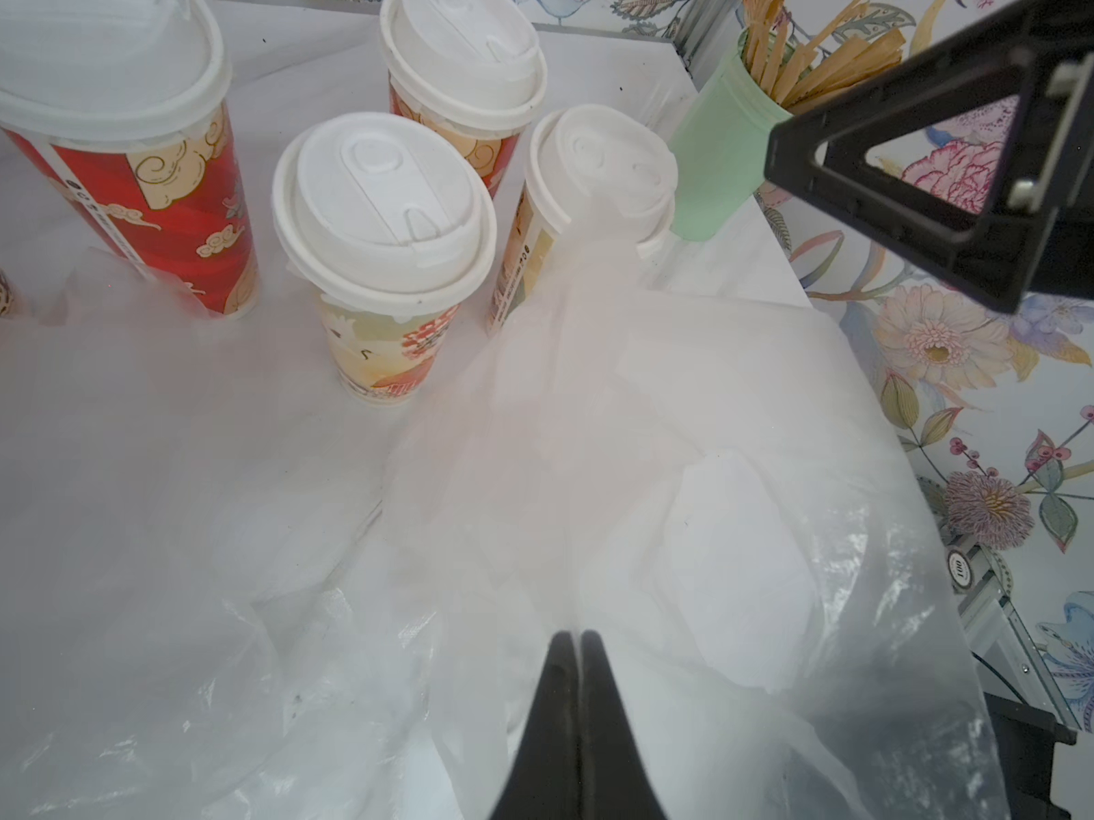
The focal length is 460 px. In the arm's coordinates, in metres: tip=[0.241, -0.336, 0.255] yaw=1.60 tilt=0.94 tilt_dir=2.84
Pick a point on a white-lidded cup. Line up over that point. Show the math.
White-lidded cup: pixel (386, 226)
Where the gripper would land: (427, 625)
Gap right in the image ≈ -0.054 m
Gap up in the image ≈ 0.140 m
Image right, in the arm's axes = (cos(yaw), sin(yaw)) = (cos(1.60), sin(1.60)) = (-0.029, 1.000)
Image up, in the arm's axes = (-sin(yaw), cos(yaw)) = (-1.000, -0.029)
Move = gap right × image right + gap up × image up = -0.054 × (-0.029, 1.000) + 0.140 × (-1.000, -0.029) = (-0.138, -0.058) m
New position = tip + move = (0.241, -0.336) + (-0.138, -0.058) = (0.103, -0.394) m
Length of the move = √((-0.138)² + (-0.058)²) = 0.150 m
Lined up already (within 0.02 m)? 0.150 ≥ 0.02, so no
